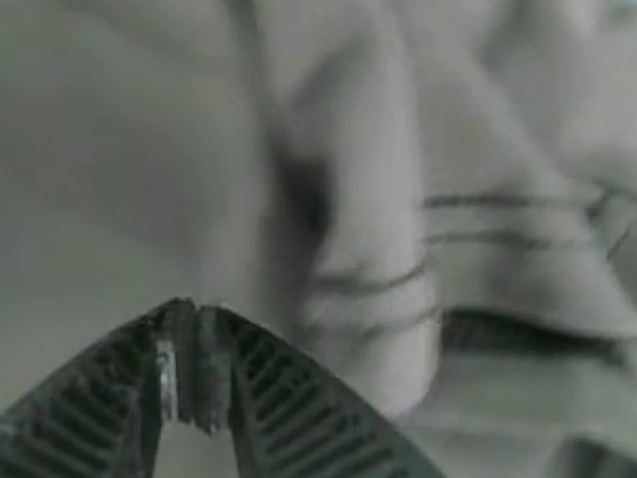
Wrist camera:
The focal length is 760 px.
The camera sees the surface at (334, 103) at a depth of 137 millimeters.
Measured from the camera, the surface at (342, 27) is 136 millimeters away.
Relative to the camera, the surface at (295, 116) sits at a depth of 138 millimeters.
From the lens, the surface at (570, 165) is about 145 millimeters away.
